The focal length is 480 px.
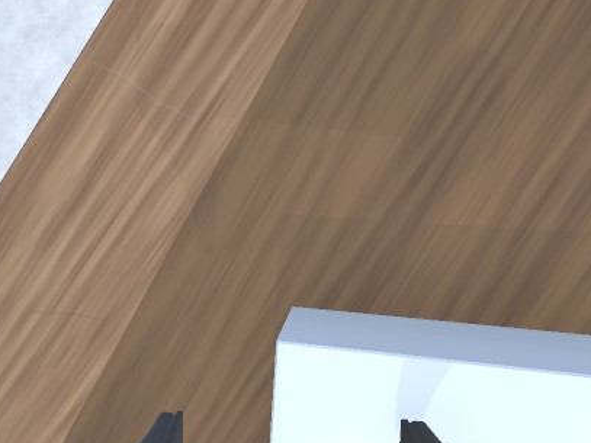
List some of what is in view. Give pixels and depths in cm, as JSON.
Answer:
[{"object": "block", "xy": [507, 417], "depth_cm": 15.5}]

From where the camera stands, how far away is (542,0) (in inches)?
8.23

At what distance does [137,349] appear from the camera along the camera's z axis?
227 mm

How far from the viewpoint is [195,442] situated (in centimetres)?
22.6

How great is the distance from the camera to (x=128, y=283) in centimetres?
22.7

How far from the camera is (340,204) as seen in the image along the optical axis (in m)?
0.217

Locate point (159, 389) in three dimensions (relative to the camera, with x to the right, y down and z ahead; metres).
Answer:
(-0.067, 0.083, 0.227)

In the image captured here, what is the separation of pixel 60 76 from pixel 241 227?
2.798 feet

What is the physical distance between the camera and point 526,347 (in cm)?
18.0

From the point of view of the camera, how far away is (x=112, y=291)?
22.8 centimetres

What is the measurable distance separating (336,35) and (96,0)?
0.849 meters

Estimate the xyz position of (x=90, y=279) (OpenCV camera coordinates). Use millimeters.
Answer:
(-101, 29, 228)

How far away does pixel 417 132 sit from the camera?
0.214 meters
